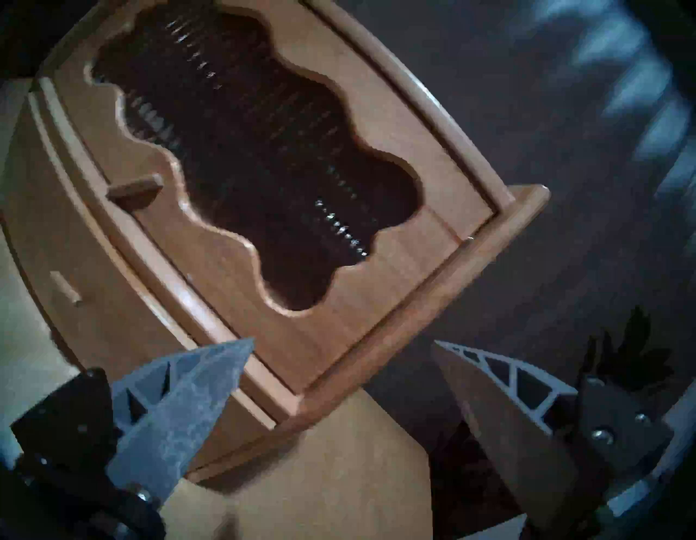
lens-to-spot at pixel (459, 159) distance (meters): 0.18
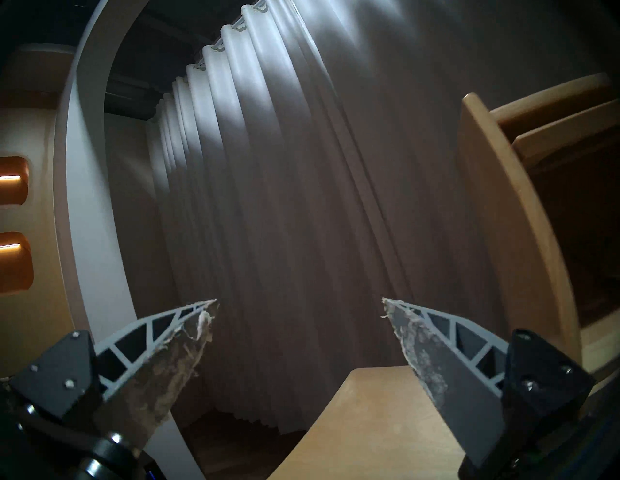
lens-to-spot at pixel (258, 401) distance (meters): 1.45
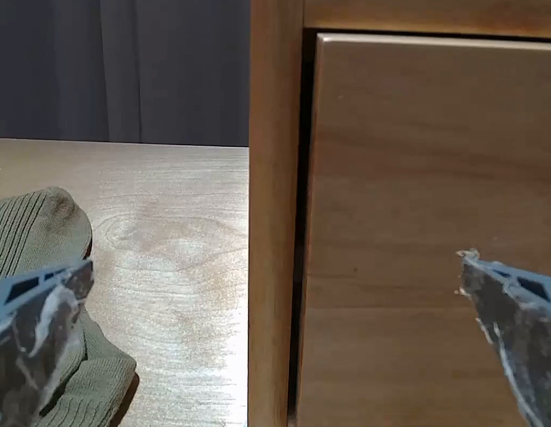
lens-to-spot at pixel (159, 216) distance (meters): 0.37
